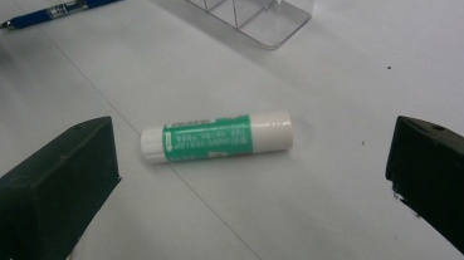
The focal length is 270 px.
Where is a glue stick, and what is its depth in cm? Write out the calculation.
Pixel: (249, 133)
Opposite edges: (141, 146), (292, 129)
Size in the image = sqrt((292 - 141)^2 + (146 - 129)^2) = 152 px
Actual size: about 9.6 cm
Depth = focal length * actual size / size in the image = 270 * 9.6 / 152 = 17.1 cm
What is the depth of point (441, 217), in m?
0.071
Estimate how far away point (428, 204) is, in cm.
7.5
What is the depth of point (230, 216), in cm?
16.7
